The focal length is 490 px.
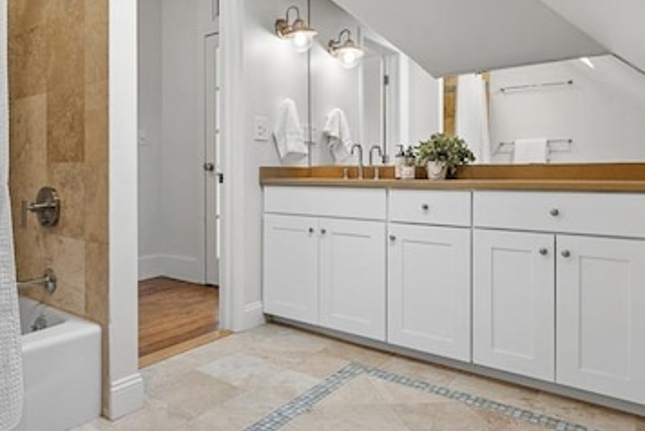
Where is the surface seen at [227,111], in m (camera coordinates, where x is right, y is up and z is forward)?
(-0.52, 0.57, 2.57)

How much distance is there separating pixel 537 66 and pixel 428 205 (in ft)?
2.84

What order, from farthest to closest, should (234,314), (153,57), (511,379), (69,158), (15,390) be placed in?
1. (153,57)
2. (234,314)
3. (511,379)
4. (69,158)
5. (15,390)

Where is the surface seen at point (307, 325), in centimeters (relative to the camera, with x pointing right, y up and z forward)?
(-11, -58, 273)

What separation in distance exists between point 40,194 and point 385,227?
1559mm

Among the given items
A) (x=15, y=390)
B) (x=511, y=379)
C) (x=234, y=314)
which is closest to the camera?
(x=15, y=390)

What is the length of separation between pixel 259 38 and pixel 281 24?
203mm

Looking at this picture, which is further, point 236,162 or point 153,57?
point 153,57

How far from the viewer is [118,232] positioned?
1670 millimetres

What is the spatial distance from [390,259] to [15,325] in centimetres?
163

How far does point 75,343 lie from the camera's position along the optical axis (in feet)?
5.27

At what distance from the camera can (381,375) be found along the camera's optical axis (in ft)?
7.45

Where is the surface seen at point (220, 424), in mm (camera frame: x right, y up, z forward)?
(-369, -717, 1741)

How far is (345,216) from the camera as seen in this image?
253 cm

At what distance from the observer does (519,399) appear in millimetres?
2146

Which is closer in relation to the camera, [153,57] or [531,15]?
[531,15]

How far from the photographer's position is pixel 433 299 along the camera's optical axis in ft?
7.67

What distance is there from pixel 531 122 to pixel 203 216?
2.29 m

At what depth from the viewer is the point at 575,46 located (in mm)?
2372

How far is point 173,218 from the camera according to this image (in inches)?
153

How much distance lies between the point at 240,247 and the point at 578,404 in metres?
1.57

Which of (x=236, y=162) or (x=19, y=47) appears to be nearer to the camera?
(x=19, y=47)

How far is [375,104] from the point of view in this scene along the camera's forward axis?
121 inches
